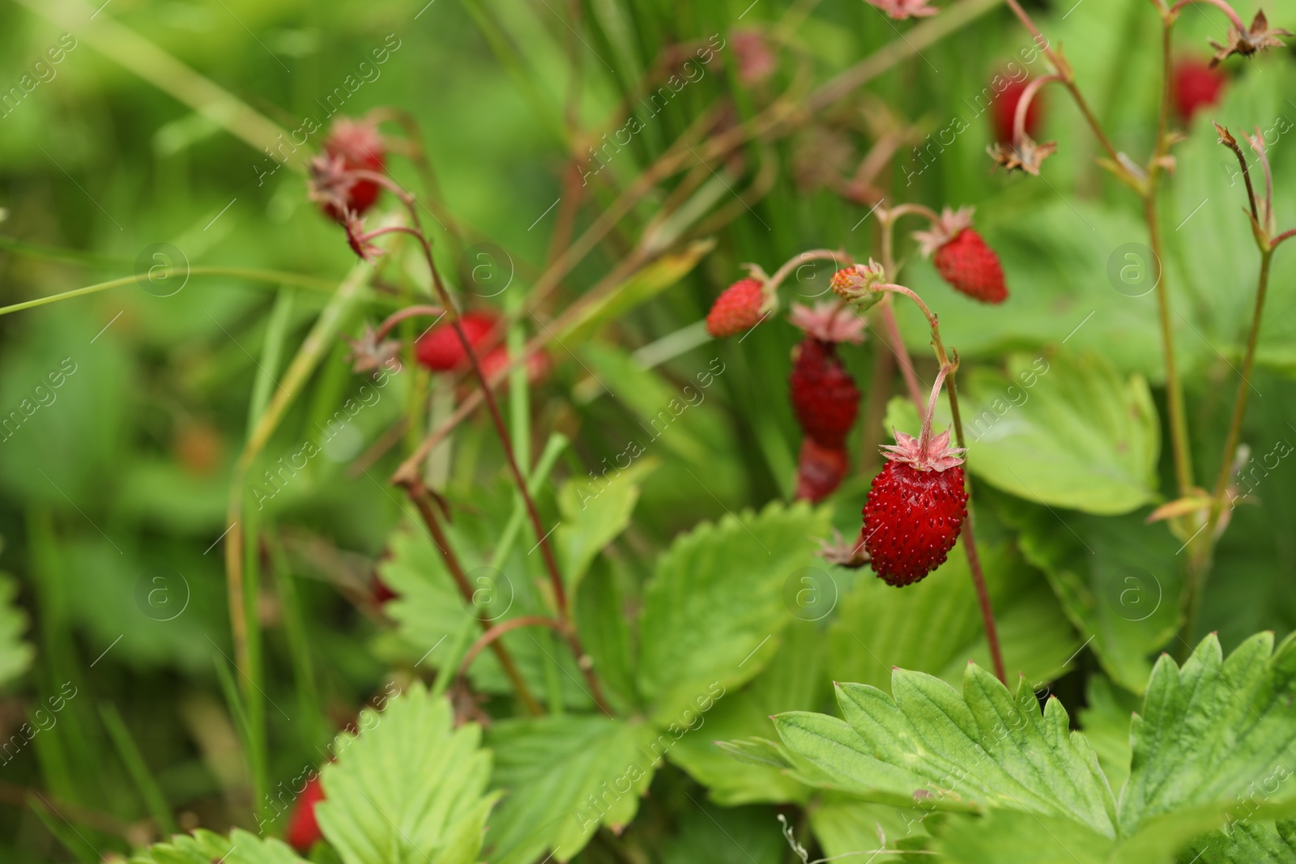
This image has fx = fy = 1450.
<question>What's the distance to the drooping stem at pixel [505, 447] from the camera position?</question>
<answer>About 160 mm</answer>
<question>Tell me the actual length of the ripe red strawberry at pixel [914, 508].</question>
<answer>About 14 mm</answer>
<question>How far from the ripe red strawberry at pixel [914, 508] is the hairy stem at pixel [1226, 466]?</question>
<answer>About 41 mm</answer>
